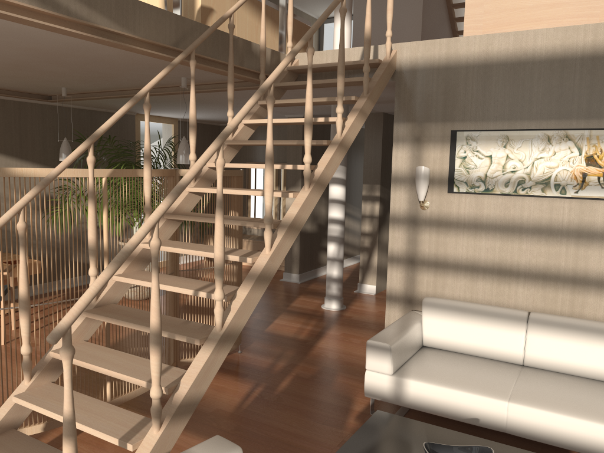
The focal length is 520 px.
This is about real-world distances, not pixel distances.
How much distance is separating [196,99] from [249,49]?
1.77 metres

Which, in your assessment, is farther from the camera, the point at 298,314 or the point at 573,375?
the point at 298,314

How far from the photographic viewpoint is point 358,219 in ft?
30.5

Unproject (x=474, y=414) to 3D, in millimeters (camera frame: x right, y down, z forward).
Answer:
(1017, 1110, 3082)

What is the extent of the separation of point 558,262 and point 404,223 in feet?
3.88

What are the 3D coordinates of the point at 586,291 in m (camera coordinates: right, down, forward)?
(2.02, 0.46, 3.72)

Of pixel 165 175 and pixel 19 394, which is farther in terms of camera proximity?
pixel 165 175

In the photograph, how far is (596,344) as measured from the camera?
10.8 feet

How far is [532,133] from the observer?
3.80 meters

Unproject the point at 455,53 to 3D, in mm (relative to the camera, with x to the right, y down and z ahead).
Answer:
(1185, -1335, 4033)

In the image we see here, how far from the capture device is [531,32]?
3.76 m

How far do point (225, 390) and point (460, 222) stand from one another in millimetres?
2232

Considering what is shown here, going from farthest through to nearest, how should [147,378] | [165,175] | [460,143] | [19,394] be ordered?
[460,143] → [165,175] → [19,394] → [147,378]

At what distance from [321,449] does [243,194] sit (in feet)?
5.37

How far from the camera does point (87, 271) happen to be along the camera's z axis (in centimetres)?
723

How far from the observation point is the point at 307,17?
11.7 meters

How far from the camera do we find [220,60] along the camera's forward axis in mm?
4007

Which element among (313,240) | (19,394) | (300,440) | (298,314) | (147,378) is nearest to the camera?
(147,378)

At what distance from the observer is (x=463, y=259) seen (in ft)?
13.6

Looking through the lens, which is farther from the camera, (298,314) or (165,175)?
(298,314)

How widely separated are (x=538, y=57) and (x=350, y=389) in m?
2.80

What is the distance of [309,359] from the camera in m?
4.60

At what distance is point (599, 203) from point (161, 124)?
6434mm
